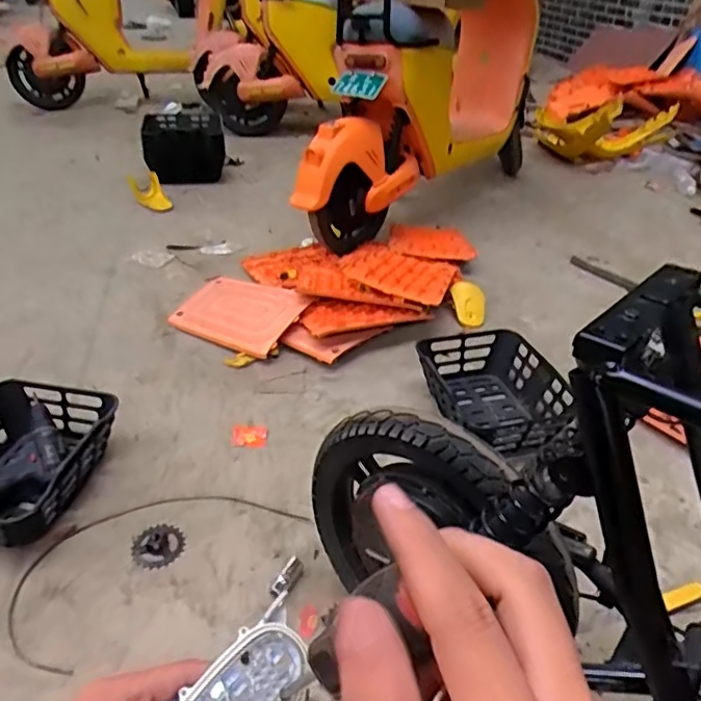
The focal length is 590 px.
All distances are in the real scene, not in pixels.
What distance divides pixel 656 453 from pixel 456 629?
1.262 meters

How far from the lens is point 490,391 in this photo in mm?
1373

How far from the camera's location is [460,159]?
2160 mm

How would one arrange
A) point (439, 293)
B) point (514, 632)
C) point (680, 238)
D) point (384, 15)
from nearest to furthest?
point (514, 632) → point (439, 293) → point (384, 15) → point (680, 238)

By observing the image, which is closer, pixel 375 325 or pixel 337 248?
pixel 375 325

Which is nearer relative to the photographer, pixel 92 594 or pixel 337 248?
pixel 92 594

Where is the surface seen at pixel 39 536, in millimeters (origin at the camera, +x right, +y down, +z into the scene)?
(-529, 315, 1004)

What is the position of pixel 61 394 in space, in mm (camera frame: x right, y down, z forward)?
(-574, 88, 1176)

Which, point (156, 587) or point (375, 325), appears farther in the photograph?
point (375, 325)

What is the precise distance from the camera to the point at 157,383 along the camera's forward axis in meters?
1.338

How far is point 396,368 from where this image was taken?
1.431m

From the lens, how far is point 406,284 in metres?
1.569

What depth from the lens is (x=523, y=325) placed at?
5.763 ft

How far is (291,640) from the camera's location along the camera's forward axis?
14.19 inches

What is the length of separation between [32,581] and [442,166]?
1774mm

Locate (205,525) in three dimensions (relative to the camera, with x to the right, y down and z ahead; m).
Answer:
(-0.258, 0.312, 1.052)

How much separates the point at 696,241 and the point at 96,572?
2.219 metres

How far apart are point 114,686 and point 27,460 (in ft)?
2.914

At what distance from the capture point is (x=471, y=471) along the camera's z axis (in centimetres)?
64.2

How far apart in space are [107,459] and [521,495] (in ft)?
2.867

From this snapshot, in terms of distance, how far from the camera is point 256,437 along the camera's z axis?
4.022ft

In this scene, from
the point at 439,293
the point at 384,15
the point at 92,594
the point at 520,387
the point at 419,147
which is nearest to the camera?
the point at 92,594
